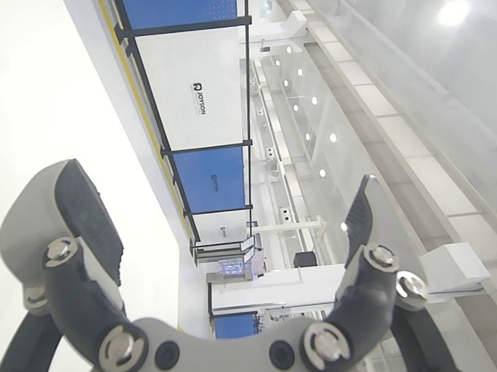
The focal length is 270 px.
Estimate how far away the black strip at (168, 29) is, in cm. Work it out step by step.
Real size: about 104.9 cm
Endpoints: (124, 35), (251, 19)
Apparent size = sqrt((251 - 124)^2 + (35 - 19)^2) = 128 px
Depth = focal length * real size / apparent size = 270 * 104.9 / 128 = 221.3 cm
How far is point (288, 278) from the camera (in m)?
4.258
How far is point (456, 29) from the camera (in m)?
4.619
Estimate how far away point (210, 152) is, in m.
3.026
